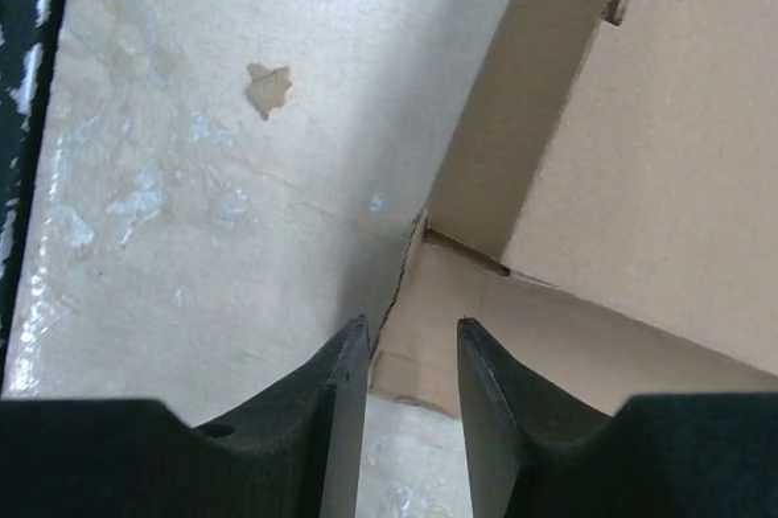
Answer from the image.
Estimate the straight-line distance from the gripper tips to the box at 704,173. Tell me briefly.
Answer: Distance from the fingertips to the box at 704,173: 3.1 in.
